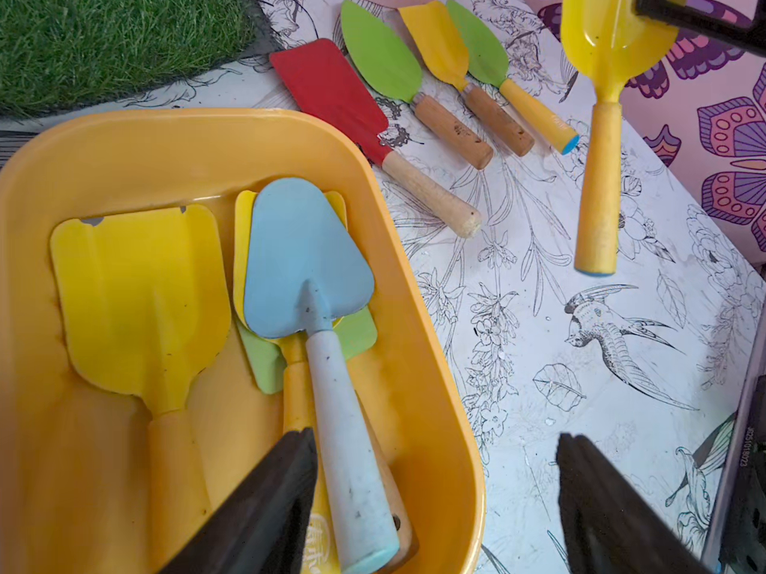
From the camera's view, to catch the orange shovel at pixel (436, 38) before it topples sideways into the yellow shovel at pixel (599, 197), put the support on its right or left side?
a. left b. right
b
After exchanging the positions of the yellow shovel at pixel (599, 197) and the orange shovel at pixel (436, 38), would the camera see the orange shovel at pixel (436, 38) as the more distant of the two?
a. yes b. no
b
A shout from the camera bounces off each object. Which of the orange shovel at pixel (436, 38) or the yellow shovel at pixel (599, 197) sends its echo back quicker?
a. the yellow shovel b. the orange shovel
a
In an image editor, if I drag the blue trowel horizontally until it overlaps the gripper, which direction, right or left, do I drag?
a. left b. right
b
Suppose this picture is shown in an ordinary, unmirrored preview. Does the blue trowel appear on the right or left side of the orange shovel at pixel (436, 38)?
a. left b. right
a
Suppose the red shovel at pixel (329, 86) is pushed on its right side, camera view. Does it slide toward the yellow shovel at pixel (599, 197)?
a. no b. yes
a
